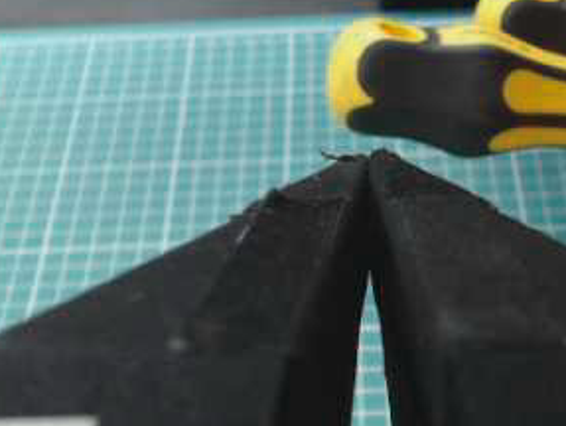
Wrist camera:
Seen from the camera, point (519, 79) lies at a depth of 289 millimeters.
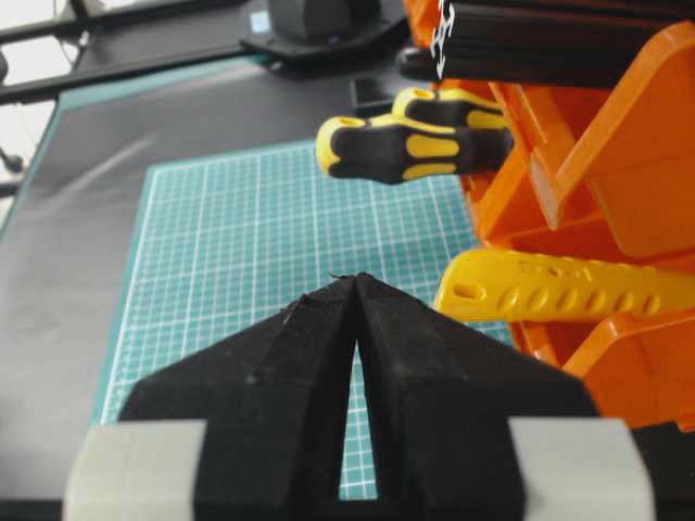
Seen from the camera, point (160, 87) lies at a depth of 742 millimeters.
